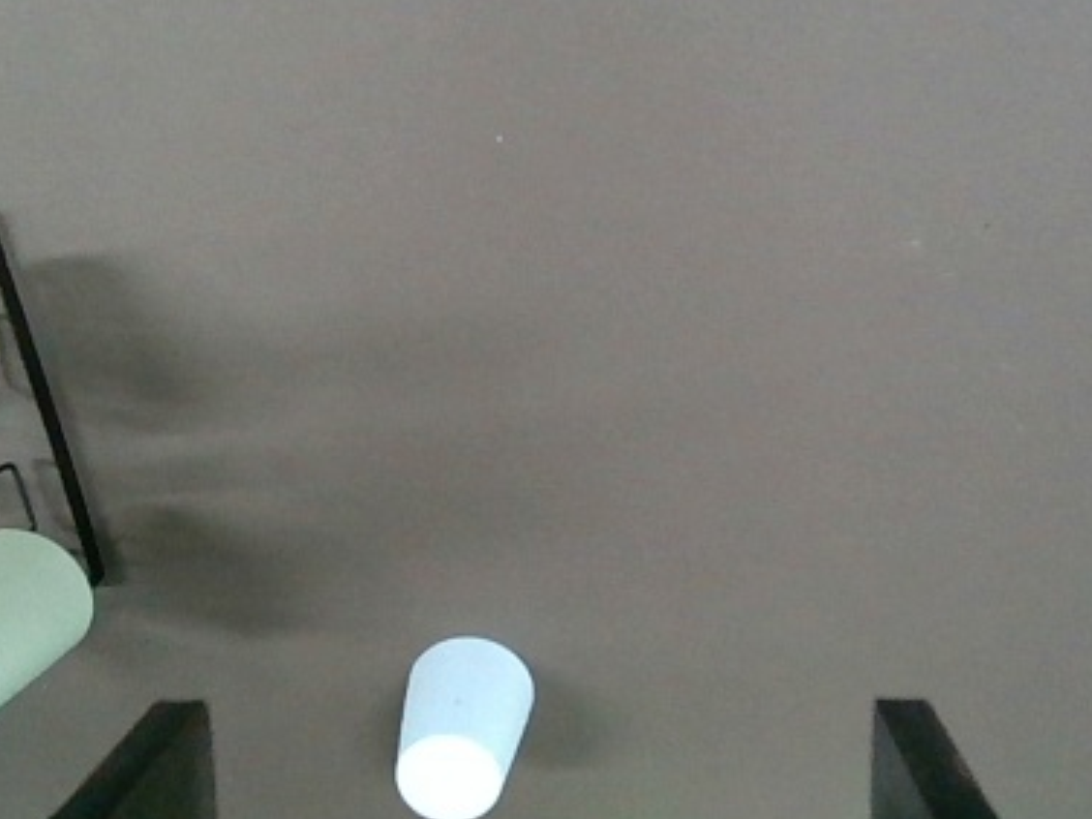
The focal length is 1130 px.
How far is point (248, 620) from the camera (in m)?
0.671
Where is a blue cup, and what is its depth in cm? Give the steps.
Position in the image: (463, 727)
Edges: (401, 716), (522, 746)
Size in the image = √((522 − 401)² + (746 − 716)²) = 125 px
Physical size ≈ 6.9 cm
Depth = focal length × physical size / size in the image = 1130 × 6.9 / 125 = 62.4 cm
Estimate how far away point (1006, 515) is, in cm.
63.5
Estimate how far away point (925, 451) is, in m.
0.625
